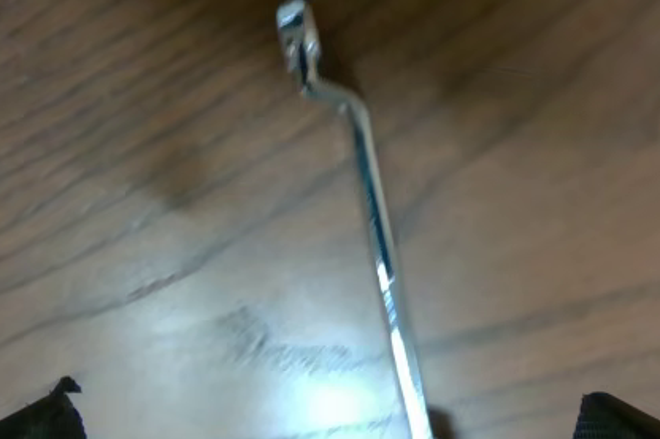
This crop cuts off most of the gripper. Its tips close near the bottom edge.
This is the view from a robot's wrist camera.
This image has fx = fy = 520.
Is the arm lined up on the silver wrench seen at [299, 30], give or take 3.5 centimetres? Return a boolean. False
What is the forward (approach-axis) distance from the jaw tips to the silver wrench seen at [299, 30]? 63 millimetres
